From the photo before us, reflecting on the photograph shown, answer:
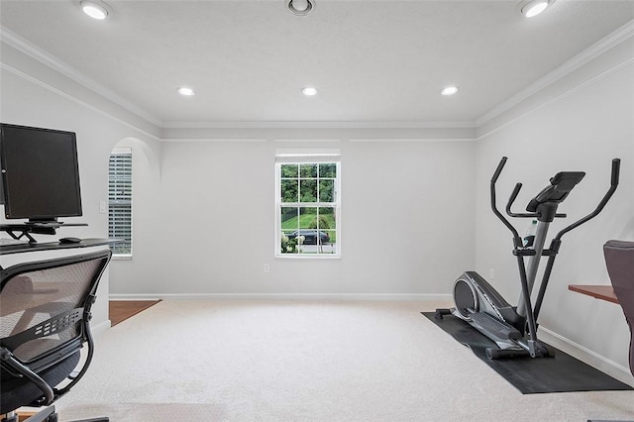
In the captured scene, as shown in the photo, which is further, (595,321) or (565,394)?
(595,321)

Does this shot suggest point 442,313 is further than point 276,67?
Yes

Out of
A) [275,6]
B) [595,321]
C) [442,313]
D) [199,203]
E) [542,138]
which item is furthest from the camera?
[199,203]

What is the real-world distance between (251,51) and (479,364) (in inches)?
121

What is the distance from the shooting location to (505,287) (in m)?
3.71

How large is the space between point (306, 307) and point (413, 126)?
2866 mm

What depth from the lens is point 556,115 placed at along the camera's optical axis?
9.57ft

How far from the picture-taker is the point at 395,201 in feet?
14.7

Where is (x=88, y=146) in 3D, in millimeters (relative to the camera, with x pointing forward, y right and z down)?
(3111, -2223, -632)

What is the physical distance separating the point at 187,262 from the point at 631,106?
483cm

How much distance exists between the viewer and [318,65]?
2.75 meters

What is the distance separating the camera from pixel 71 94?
114 inches

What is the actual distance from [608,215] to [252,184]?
149 inches

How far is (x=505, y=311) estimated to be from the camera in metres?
2.86

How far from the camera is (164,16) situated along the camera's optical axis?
81.5 inches

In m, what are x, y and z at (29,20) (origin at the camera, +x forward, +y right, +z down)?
(2.14, -1.93, -1.28)

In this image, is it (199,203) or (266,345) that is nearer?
(266,345)

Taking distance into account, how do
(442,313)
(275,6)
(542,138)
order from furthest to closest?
(442,313) → (542,138) → (275,6)

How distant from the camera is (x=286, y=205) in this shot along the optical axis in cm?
464

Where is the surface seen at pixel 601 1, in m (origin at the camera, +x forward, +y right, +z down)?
(1.94, 1.73, -1.27)

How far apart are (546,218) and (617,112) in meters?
0.89

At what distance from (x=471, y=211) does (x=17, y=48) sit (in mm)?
4984

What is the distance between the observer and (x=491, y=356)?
2.60m
